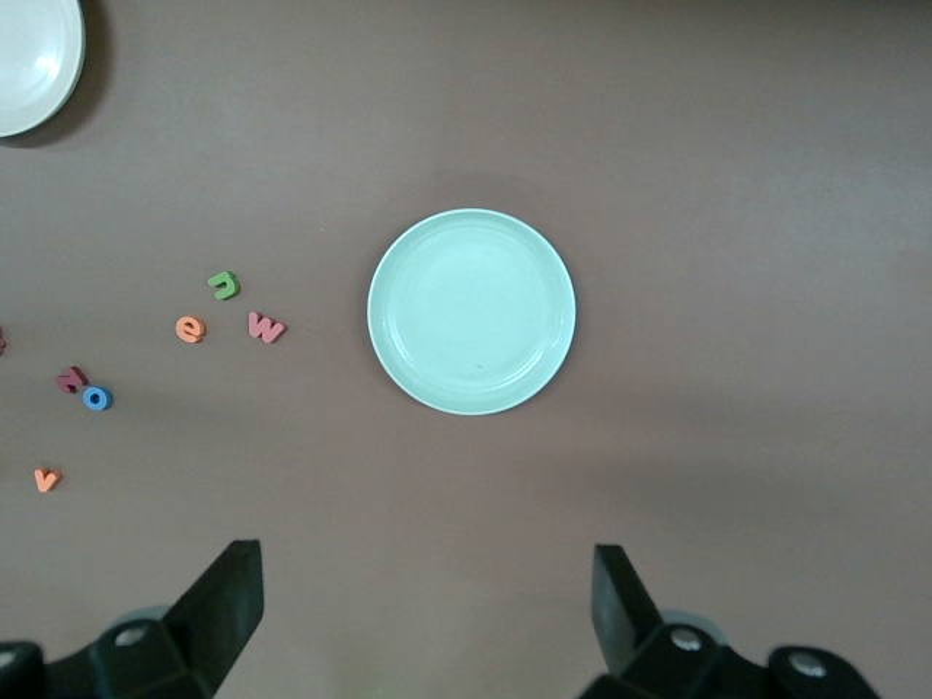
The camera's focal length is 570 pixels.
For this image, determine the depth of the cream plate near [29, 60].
Somewhere near 52.5 centimetres.
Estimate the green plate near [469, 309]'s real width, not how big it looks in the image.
That'd be about 19.9 centimetres.
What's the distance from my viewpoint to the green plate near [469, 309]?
Its depth is about 56.0 centimetres.
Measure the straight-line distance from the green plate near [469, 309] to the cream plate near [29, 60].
Somewhere around 47.4 centimetres.
